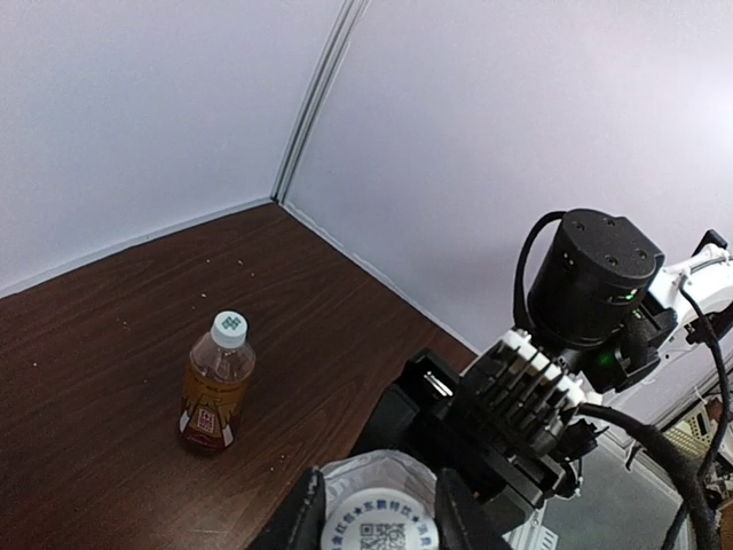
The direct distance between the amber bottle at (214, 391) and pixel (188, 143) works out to 18.1 inches.
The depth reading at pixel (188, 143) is 22.7 inches.
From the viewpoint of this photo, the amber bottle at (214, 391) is 12.7 inches away.
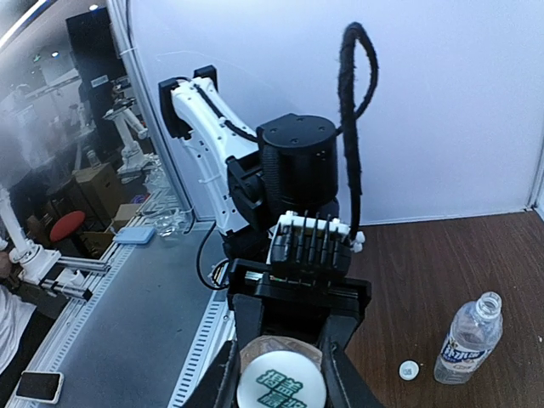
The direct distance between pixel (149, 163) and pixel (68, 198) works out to 63.8 inches.
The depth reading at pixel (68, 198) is 86.3 inches.
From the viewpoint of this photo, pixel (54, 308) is 26.1 inches away.
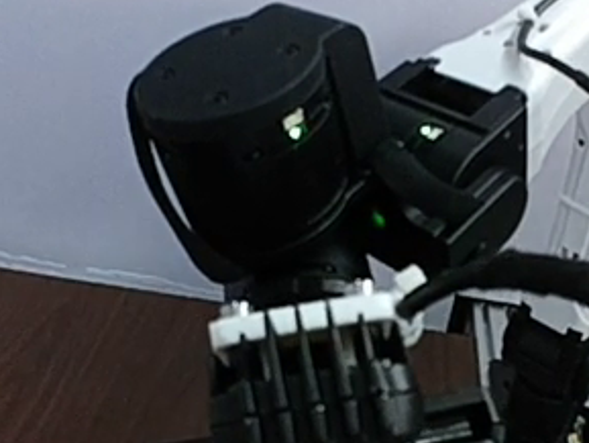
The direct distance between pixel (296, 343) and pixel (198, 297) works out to 26.9 inches.
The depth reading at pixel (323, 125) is 7.6 inches.
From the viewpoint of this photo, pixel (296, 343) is 4.5 inches away.
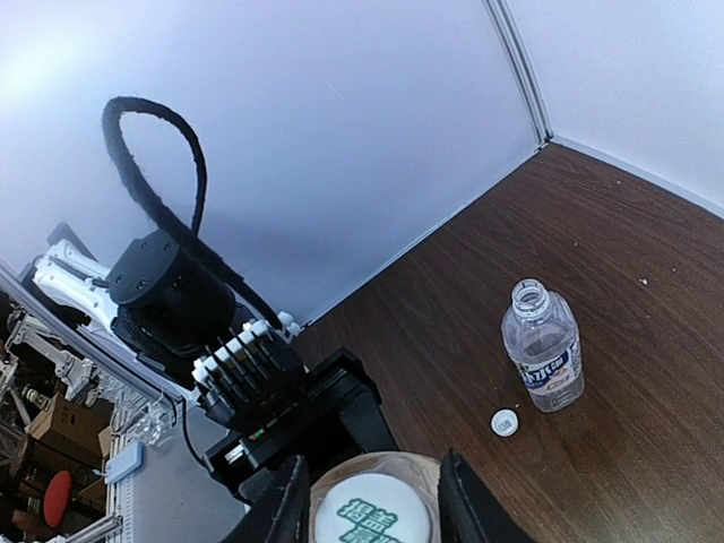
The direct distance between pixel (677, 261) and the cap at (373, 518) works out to 20.7 inches.
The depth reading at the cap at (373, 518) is 3.1 inches.
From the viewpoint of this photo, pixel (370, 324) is 24.7 inches away.
